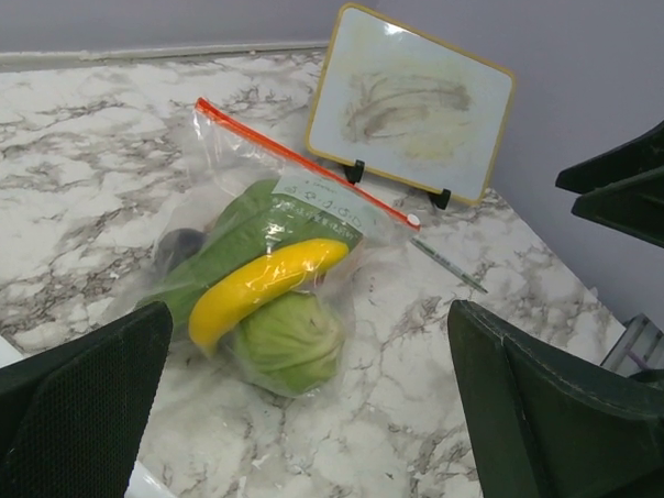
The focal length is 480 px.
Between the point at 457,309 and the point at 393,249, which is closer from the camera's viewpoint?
the point at 457,309

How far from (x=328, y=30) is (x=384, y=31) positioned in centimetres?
30.0

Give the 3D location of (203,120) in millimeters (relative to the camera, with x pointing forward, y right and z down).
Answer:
(487, -131, -132)

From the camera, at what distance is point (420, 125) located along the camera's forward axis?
0.700 m

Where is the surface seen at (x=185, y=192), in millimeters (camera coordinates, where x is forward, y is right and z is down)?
(558, -172, -66)

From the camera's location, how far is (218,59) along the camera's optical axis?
0.742m

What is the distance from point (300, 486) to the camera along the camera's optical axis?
1.364 feet

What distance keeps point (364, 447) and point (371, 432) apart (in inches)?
0.70

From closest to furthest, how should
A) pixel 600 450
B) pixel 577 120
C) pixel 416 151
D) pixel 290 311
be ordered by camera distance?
pixel 600 450 < pixel 290 311 < pixel 416 151 < pixel 577 120

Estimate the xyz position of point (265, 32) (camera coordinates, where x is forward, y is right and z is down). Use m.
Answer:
(0.827, -0.116, -0.377)

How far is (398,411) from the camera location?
501 millimetres

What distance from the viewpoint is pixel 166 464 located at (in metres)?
0.383

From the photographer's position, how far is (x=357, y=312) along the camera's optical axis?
0.557 metres

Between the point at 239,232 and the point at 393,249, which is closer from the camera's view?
the point at 239,232

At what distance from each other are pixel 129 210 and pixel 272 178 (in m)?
0.174

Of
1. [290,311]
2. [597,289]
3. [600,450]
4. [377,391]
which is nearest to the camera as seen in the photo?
[600,450]

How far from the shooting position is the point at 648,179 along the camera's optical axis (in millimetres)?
277

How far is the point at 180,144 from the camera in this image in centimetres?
59.9

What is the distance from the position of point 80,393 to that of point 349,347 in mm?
442

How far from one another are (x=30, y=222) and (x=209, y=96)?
316 mm

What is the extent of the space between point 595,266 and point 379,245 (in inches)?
20.39

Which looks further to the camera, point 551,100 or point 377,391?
point 551,100

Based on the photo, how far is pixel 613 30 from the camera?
27.17 inches
